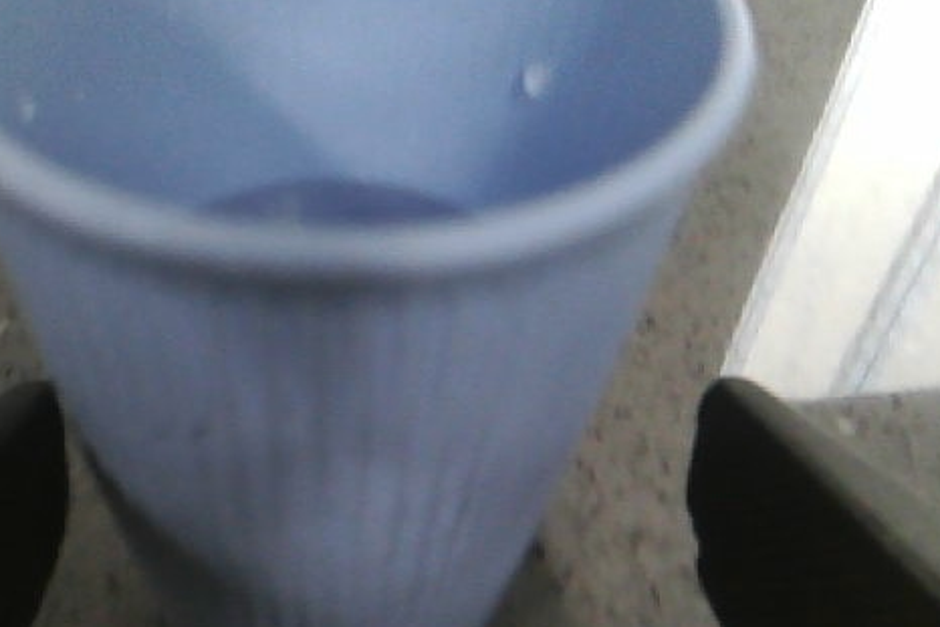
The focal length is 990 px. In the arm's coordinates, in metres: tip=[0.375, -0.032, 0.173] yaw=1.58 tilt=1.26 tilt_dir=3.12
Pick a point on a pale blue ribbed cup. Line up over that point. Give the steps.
Pale blue ribbed cup: pixel (331, 117)
Spot straight below the gripper: below the image
Gap right in the image ~ -0.012 m
Gap up in the image ~ 0.053 m
Image right, in the arm's axes = (cos(yaw), sin(yaw)) = (cos(1.58), sin(1.58)) = (-0.009, 1.000)
Image up, in the arm's axes = (-sin(yaw), cos(yaw)) = (-1.000, -0.009)
Move = gap right * image right + gap up * image up = -0.012 * (-0.009, 1.000) + 0.053 * (-1.000, -0.009) = (-0.053, -0.012) m
New position = tip + move = (0.375, -0.032) + (-0.053, -0.012) = (0.322, -0.044) m
Length of the move = sqrt((-0.053)**2 + (-0.012)**2) = 0.054 m
Already lined up (within 0.02 m)? 0.054 >= 0.02, so no
